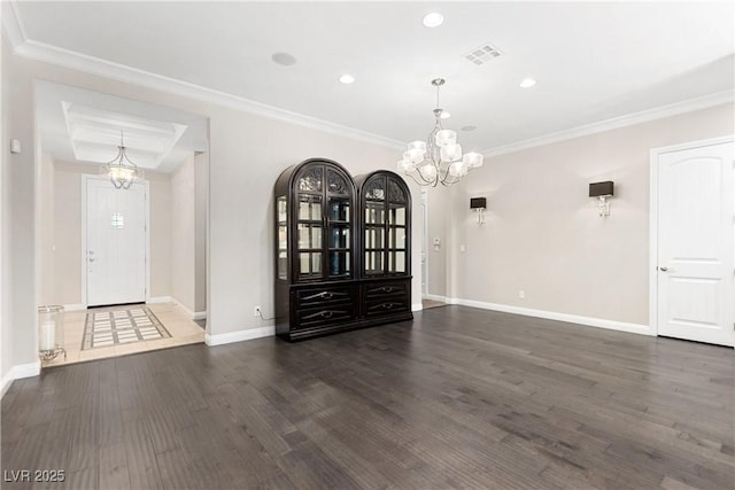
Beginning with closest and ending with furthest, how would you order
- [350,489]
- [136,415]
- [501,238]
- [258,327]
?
[350,489] → [136,415] → [258,327] → [501,238]

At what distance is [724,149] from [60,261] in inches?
416

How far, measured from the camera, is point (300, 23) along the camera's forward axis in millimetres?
2762

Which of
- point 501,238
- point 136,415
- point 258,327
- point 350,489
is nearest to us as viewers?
point 350,489

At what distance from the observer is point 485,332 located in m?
4.77

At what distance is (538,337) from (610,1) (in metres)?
3.66

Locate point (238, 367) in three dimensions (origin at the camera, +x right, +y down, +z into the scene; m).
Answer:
(-1.30, 1.23, 3.37)

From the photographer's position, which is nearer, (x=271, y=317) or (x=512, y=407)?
(x=512, y=407)

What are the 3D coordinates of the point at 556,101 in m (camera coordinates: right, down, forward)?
(2.41, -1.83, 4.30)

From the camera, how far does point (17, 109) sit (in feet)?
10.0

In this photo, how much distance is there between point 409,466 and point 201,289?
4804 mm

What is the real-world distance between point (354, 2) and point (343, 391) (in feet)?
10.0

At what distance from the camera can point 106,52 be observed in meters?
3.18

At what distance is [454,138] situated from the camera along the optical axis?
3682 millimetres

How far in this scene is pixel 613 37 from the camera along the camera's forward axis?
2928 millimetres

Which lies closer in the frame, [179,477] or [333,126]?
[179,477]

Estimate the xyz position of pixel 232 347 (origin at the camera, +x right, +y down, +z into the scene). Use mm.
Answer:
(-1629, 1234, 4062)

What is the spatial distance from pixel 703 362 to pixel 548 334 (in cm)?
152

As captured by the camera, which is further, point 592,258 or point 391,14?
point 592,258

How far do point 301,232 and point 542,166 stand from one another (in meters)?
4.25

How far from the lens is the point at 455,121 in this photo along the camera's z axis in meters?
4.98

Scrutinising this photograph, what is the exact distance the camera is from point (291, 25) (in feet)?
9.15

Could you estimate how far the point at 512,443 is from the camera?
209 cm
